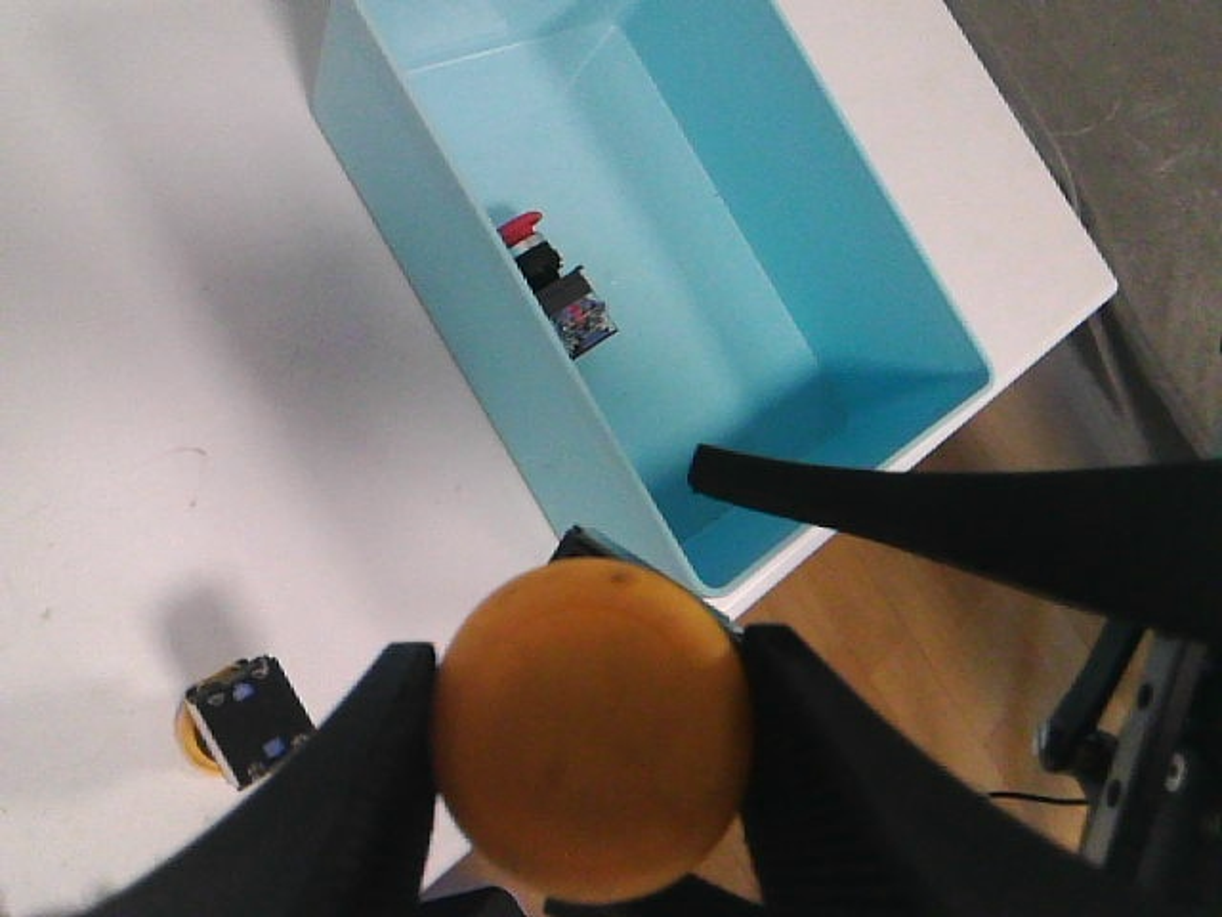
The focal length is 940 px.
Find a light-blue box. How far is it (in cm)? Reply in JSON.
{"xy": [676, 138], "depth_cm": 57.1}
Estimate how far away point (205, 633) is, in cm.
38.5
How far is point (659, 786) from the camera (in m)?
0.101
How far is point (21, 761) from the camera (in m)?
0.345
